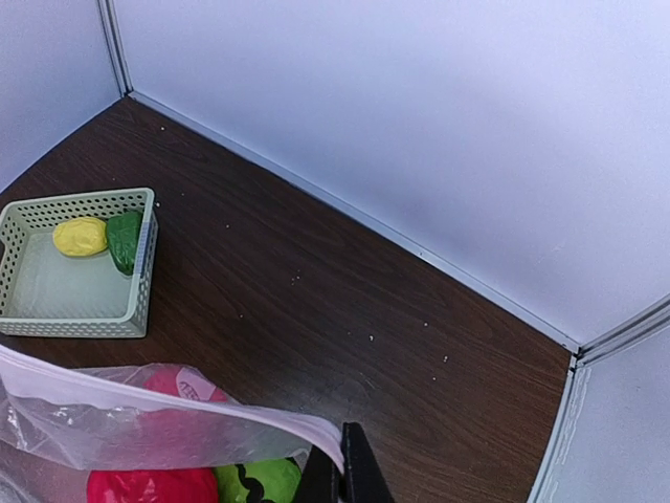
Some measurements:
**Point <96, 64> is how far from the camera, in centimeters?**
61.7 centimeters

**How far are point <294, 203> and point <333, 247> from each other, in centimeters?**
10.5 centimeters

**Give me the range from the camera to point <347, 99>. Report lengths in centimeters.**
46.7 centimeters

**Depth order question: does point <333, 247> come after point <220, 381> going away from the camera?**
Yes

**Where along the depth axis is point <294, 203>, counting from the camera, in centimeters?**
58.8 centimeters

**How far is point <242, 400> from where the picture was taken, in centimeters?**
40.8 centimeters

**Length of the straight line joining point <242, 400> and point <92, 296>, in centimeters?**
27.7 centimeters

